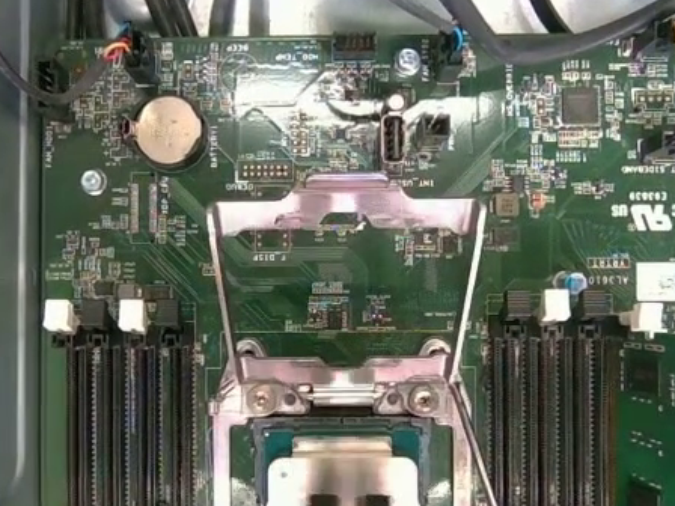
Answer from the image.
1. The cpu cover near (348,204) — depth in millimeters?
Estimated at 174mm.
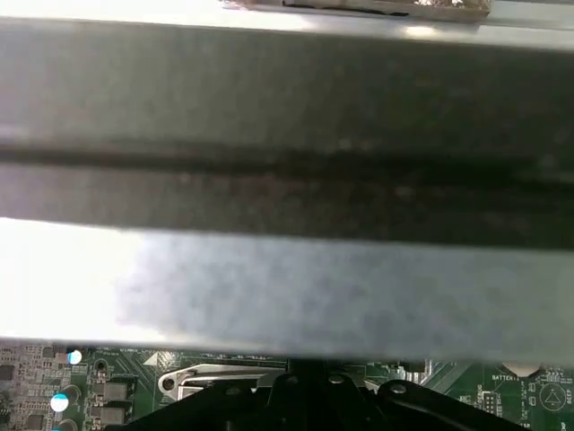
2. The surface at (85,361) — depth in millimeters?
Estimated at 162mm.
